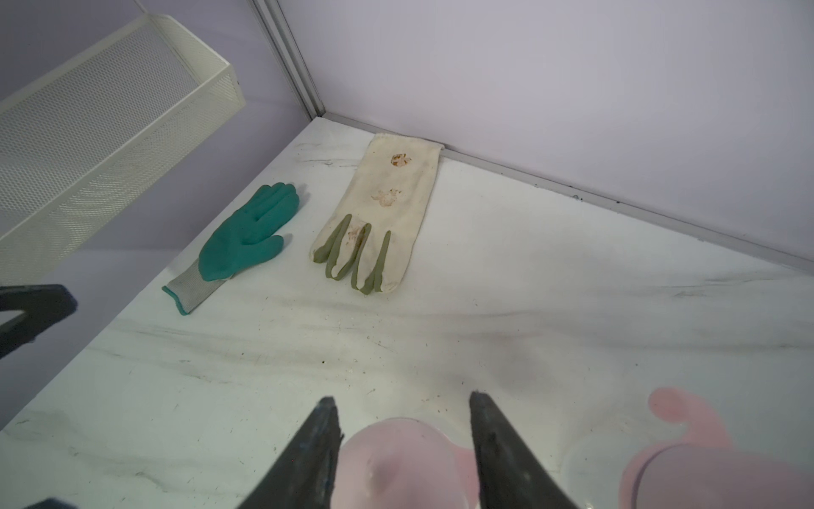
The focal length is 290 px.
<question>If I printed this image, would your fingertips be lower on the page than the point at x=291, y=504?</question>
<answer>No.</answer>
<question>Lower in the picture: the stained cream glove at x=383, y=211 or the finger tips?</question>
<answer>The finger tips are lower in the picture.</answer>
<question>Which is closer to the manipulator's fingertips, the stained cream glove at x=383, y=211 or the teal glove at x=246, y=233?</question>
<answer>The answer is the stained cream glove.</answer>
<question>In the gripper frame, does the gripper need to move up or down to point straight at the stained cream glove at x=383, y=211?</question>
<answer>You'd move down.</answer>
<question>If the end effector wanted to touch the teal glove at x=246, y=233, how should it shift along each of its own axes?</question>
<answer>Move the gripper 23.6 cm to the left, 8.4 cm down and 32.6 cm forward.</answer>
